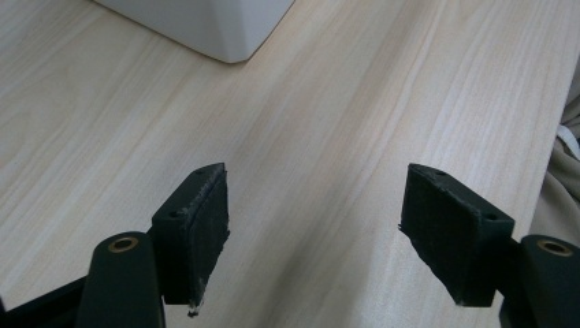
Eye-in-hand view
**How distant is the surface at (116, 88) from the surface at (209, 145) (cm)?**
My estimate is 6.3 centimeters.

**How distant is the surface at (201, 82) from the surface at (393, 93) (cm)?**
My estimate is 10.6 centimeters.

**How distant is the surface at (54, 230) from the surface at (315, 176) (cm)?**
My estimate is 12.7 centimeters.

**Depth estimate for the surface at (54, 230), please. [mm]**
It's 139 millimeters away.

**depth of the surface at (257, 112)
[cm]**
Approximately 15.9 centimeters.

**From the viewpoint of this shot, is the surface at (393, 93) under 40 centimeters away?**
yes

